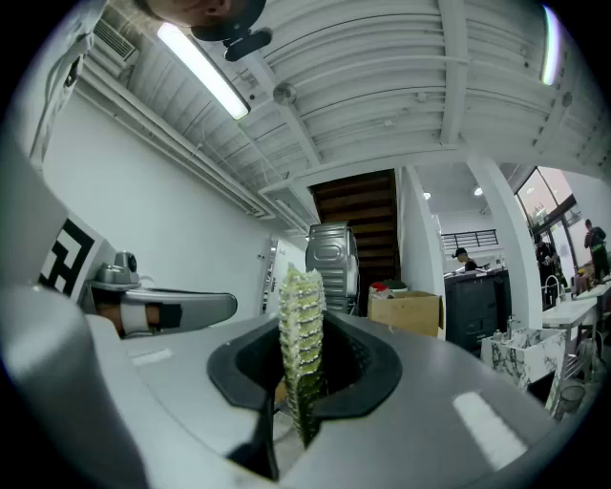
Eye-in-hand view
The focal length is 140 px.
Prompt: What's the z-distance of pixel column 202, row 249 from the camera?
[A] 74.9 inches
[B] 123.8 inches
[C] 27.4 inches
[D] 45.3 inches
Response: A

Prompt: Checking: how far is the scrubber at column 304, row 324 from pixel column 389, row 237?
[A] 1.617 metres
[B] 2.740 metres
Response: B

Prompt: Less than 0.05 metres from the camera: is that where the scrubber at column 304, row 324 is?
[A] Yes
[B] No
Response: B

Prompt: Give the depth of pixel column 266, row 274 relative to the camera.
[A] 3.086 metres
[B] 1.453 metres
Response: A

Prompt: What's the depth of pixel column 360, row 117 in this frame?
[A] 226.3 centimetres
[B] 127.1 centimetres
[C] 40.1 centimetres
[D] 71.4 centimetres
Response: B

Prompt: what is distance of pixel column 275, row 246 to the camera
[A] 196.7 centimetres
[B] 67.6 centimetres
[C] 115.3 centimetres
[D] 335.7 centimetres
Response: D

